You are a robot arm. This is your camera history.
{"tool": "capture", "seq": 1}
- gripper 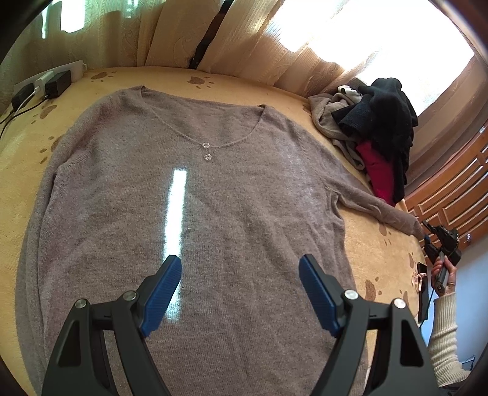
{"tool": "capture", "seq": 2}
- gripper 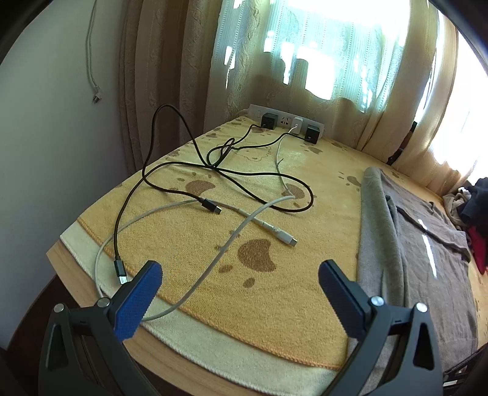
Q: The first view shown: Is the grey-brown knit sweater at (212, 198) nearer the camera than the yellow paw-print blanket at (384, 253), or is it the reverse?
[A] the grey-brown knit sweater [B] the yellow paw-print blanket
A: A
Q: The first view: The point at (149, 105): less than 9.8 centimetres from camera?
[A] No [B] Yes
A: A
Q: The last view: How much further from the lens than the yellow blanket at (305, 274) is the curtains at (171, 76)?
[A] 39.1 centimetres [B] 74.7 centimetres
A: A
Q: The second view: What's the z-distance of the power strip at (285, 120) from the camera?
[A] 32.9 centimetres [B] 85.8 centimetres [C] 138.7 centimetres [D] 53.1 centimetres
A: D
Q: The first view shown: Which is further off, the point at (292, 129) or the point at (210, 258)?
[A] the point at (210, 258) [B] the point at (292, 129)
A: B
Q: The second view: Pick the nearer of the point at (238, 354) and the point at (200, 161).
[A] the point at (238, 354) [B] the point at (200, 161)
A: A
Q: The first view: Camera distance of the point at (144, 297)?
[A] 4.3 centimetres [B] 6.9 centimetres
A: B
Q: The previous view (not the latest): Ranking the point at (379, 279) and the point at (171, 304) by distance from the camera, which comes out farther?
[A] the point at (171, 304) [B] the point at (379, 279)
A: B
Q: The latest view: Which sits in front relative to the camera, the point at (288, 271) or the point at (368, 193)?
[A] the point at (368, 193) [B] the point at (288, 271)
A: B
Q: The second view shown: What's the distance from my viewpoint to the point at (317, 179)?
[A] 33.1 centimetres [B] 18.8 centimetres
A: A
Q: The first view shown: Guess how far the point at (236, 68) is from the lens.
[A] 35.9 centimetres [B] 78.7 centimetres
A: A
